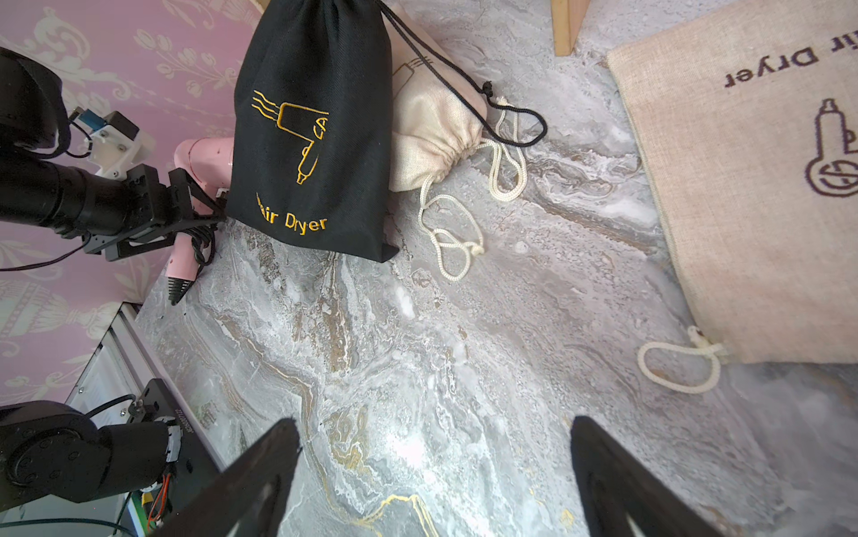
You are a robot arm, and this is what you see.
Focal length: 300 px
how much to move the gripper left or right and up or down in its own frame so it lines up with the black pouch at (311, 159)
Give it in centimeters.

10.7 cm to the left, then 4.5 cm up

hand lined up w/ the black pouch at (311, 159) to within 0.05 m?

No

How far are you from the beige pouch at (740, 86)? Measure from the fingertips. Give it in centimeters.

30.3 cm

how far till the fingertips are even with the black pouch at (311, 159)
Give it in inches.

8.5 in

